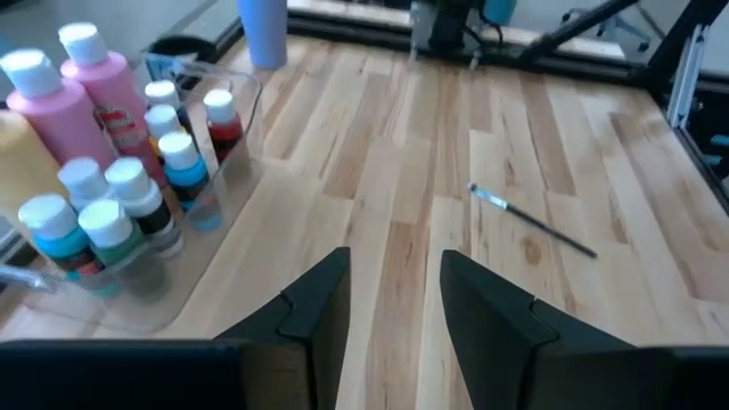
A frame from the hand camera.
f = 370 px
Seen from the hand camera, aiming at the tall pink bottles calls for a shift up.
The lateral offset of the tall pink bottles from the gripper fingertips is 9in to the left.
